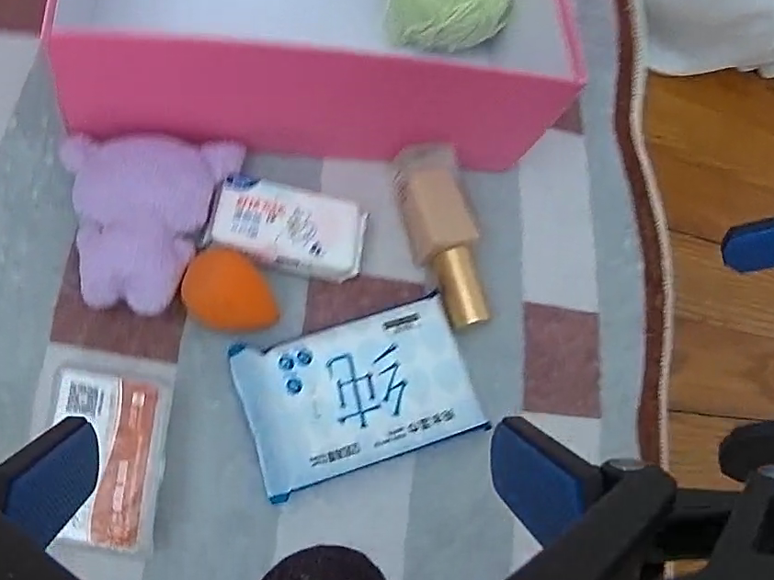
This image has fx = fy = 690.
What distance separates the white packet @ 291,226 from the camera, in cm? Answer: 37.3cm.
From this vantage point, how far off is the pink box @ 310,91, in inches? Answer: 13.8in.
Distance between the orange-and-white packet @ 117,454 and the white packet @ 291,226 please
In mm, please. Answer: 152mm.
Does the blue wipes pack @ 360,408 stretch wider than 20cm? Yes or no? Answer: No.
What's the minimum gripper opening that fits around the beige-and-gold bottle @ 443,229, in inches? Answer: 1.6in.
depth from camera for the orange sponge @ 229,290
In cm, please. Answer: 34.4cm.
